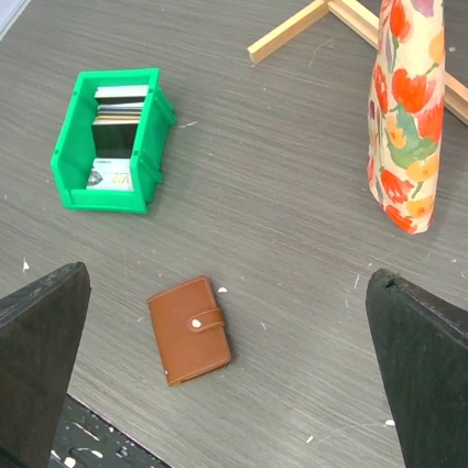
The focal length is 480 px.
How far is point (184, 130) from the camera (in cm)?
65.7
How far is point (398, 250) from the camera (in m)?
0.53
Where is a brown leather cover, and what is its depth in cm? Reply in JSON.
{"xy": [187, 320], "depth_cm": 53.7}
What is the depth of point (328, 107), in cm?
61.5
